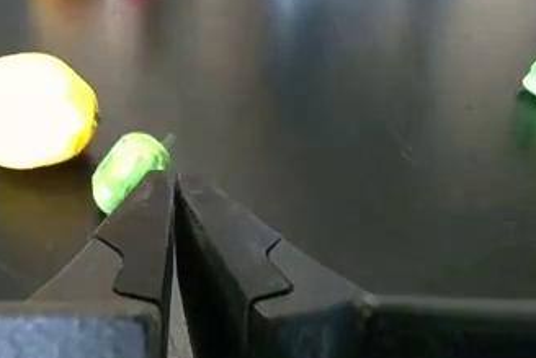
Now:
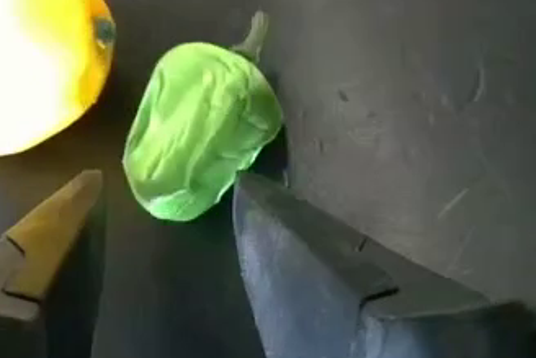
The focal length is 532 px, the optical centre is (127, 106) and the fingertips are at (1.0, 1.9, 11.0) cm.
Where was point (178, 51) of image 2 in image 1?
[132, 135]
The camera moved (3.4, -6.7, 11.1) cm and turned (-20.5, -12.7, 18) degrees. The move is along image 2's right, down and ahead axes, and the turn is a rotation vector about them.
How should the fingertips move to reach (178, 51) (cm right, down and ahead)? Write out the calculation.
In image 1: (132, 135)
Lens distortion: small
Corrected for the turn = (132, 135) rotated by (20.5, 12.7, -18) degrees = (232, -83)
Parallax in y = -83 - 51 = -134 px
Pixels from centre = -83 - 106 = -189 px
Depth = (focal length · move down - pixels from centre · move ahead) / parallax = (532 · (-6.7) - (-189) · 11.1) / (-134) = (-3564.4 - (-2097.9)) / (-134) = -1466.5 / (-134) = 10.9 cm
Right of the camera = (x - centre x) · depth / focal length = (178 - 127) · 10.9 / 532 = 1.0 cm
Down from the camera = (y - centre y) · depth / focal length = (51 - 106) · 10.9 / 532 = -1.1 cm
Offset = (right, down, depth) - fingertips = (1.0, -1.1, 10.9) - (1.0, 1.9, 11.0) = (0.0, -3.0, -0.1) cm
Between the fingers? no
